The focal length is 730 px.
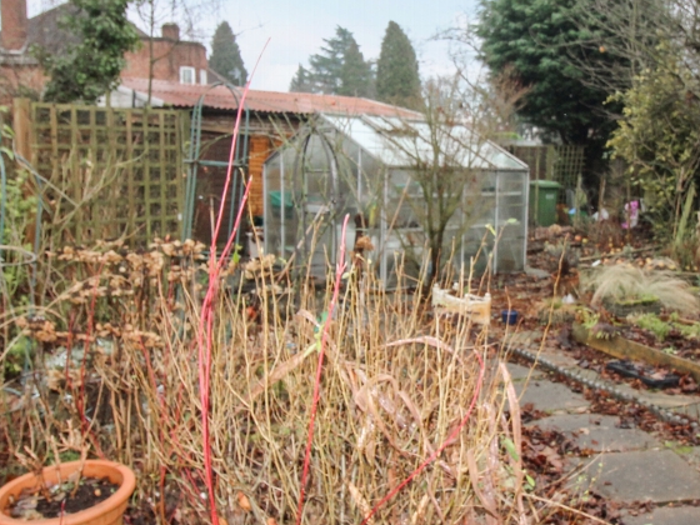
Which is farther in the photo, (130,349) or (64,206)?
(64,206)

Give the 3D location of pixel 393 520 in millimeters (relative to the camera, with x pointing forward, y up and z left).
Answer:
(1806, -626, -116)

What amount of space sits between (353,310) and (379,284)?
149 mm

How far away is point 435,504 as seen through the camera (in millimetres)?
1842

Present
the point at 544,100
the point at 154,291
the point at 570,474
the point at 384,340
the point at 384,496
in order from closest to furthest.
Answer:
the point at 384,496, the point at 384,340, the point at 570,474, the point at 154,291, the point at 544,100

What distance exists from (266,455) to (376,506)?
18.6 inches

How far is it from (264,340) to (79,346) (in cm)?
261

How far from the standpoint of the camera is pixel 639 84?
10216 mm

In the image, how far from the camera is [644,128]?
33.7 ft

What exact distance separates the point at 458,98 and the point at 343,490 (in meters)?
6.82

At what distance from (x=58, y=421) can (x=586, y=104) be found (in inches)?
498

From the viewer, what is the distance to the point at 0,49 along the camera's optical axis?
811 inches

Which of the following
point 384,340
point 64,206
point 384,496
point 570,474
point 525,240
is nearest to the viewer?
point 384,496

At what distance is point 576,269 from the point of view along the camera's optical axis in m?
8.33

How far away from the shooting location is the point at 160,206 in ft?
22.2

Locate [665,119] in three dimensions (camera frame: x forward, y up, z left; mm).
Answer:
(9821, 2050, -4529)

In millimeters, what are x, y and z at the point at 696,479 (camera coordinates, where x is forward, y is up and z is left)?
(3242, -1016, -1627)

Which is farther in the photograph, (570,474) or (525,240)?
(525,240)

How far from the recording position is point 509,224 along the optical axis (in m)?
8.96

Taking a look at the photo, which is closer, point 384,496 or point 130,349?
point 384,496

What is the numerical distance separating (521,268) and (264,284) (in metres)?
7.14

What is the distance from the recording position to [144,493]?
284cm

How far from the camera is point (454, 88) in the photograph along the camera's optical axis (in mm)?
7770
